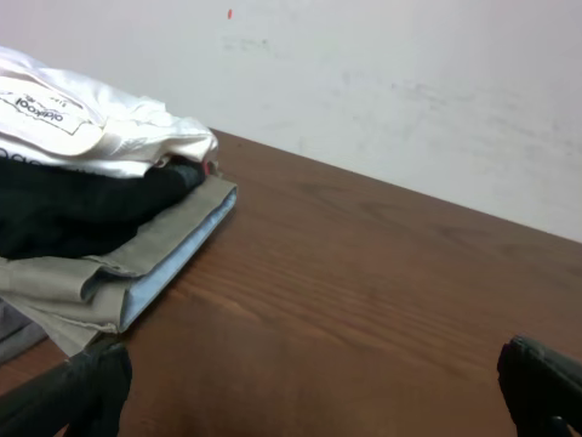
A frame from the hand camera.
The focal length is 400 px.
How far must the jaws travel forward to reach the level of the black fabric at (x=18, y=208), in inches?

5.6

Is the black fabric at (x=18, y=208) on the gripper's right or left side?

left

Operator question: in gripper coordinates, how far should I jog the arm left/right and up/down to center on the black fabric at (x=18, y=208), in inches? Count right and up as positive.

(-7.0, -1.0)

